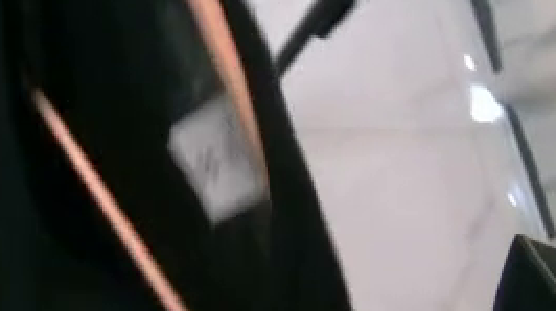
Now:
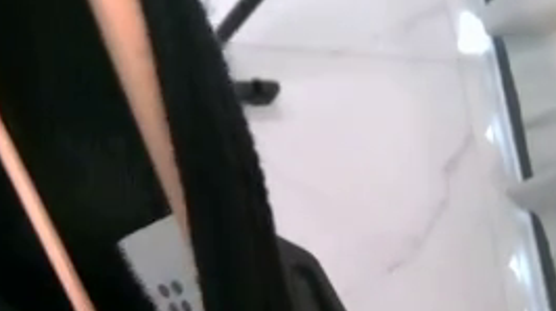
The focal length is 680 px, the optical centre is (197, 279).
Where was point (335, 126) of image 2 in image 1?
[355, 199]
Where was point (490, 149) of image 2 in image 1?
[512, 212]
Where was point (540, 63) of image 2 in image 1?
[553, 127]
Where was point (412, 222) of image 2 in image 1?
[439, 288]
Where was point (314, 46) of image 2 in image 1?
[329, 126]
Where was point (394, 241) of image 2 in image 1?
[421, 307]
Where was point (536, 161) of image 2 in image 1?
out of view
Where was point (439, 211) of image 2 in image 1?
[466, 276]
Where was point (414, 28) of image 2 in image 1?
[426, 102]
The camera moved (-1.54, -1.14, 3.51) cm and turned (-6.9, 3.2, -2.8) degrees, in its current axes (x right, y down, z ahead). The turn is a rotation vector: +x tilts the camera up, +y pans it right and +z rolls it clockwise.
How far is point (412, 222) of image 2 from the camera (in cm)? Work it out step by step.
Match in image 1: (439, 288)
Lens distortion: small
Without the rotation = (439, 288) rotated by (6.9, -3.2, 2.8) degrees = (399, 217)
Shift in x = 399 - 412 = -13 px
Pixels from centre = 399 - 197 = 202 px
Depth = (focal length * move right - pixels from centre * move ahead) / shift = (680 * (-1.54) - 202 * 3.51) / (-13) = (-1047.2 - 709.02) / (-13) = -1756.22 / (-13) = 135.1 cm
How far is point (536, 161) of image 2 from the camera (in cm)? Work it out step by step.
Match in image 1: out of view, so can't triangulate
Depth ≈ 146.3 cm
